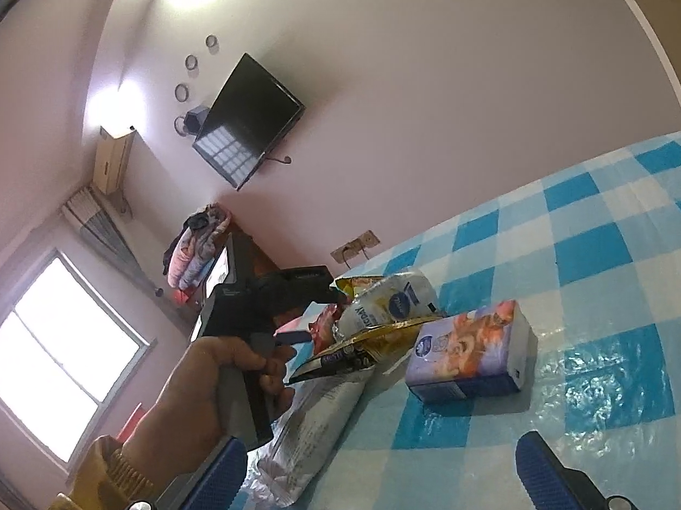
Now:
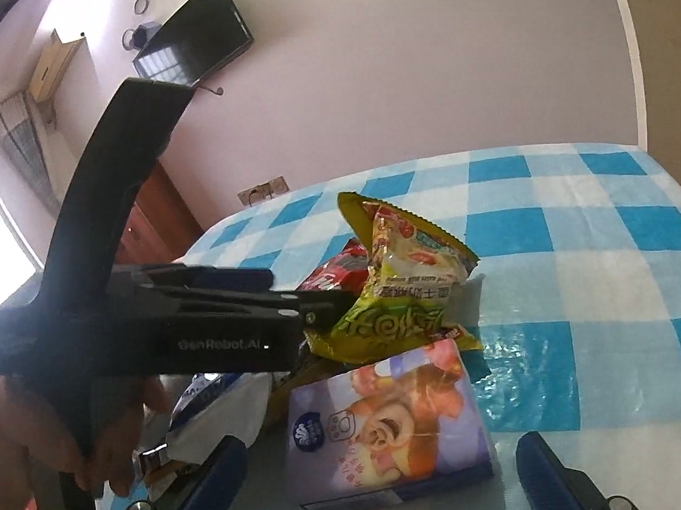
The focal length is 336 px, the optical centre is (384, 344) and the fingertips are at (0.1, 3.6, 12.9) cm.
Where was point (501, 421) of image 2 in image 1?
[611, 420]
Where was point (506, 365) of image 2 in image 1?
[609, 372]
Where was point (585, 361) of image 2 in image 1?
[672, 356]
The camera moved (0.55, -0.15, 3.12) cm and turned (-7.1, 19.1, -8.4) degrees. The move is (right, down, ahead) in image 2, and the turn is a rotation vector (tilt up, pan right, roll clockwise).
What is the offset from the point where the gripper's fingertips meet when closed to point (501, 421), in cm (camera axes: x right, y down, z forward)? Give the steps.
Match in image 1: (611, 420)
Lens distortion: too large to triangulate
Estimated depth: about 12.9 cm
Right of the camera: about 4.8 cm
Down from the camera: about 3.2 cm
From the fingertips = (right, down, depth) - fingertips = (4.8, 3.2, 12.9) - (0.1, 3.6, 12.9) = (4.7, -0.4, 0.0) cm
If I closed now, would that point be between the fingertips? maybe
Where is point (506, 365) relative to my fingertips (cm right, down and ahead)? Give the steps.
Match in image 1: (609, 372)
Lens distortion: too large to triangulate
Estimated depth: about 14.4 cm
Right of the camera: about 5.5 cm
Down from the camera: about 0.9 cm
From the fingertips = (right, down, depth) - fingertips = (5.5, 0.9, 14.4) - (0.1, 3.6, 12.9) = (5.4, -2.7, 1.5) cm
If I closed now, would that point be between the fingertips? no
